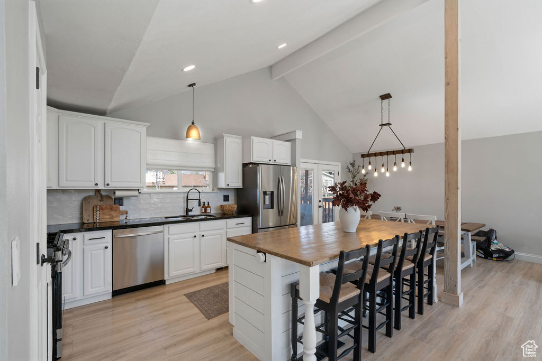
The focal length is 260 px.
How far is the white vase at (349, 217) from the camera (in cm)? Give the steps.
Edges: (352, 206), (352, 232)
Actual size ≈ 27.0 cm
Apparent size = 232 − 206 = 26 px
Distance = focal length × actual size / apparent size = 260 × 27.0 / 26 = 270.0 cm
